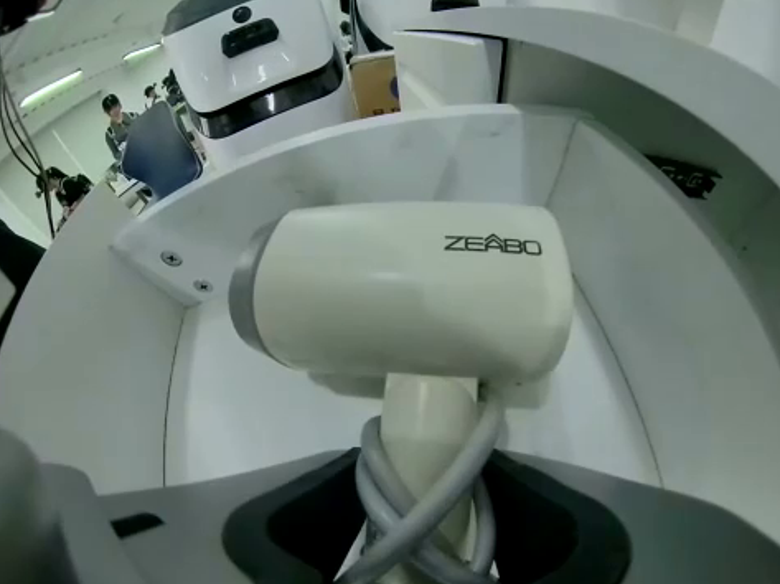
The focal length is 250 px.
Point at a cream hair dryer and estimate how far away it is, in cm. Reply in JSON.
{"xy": [404, 289], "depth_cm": 8.2}
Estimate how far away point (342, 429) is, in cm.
11.6
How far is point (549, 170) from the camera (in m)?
0.12
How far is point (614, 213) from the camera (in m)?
0.09
